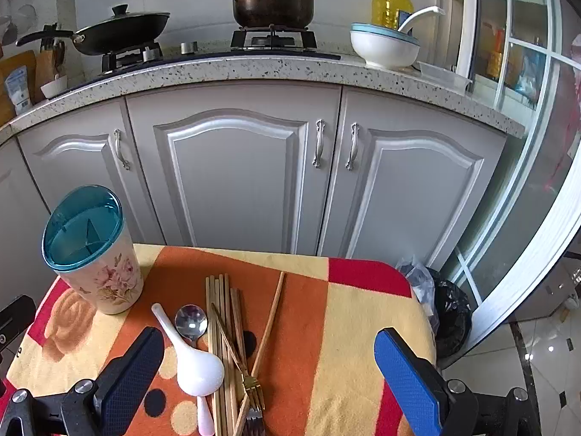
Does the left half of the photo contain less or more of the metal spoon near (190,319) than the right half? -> more
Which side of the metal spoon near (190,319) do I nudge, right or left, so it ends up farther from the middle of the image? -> right
